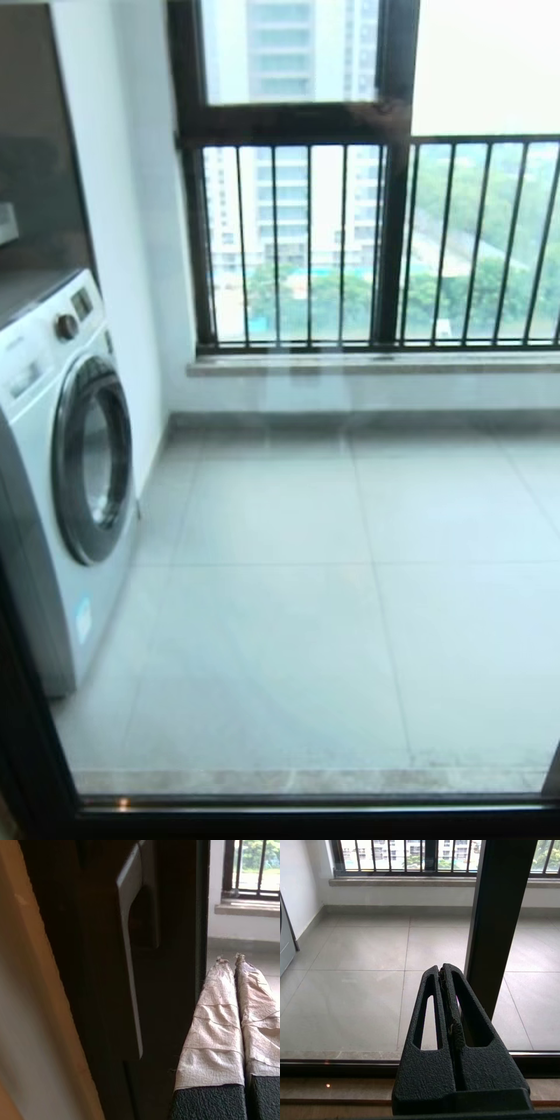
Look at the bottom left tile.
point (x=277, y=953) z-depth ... 2.2 meters
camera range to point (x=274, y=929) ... 2.3 meters
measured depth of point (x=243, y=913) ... 2.3 meters
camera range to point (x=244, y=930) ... 2.3 meters
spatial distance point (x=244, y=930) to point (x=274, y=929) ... 0.2 meters
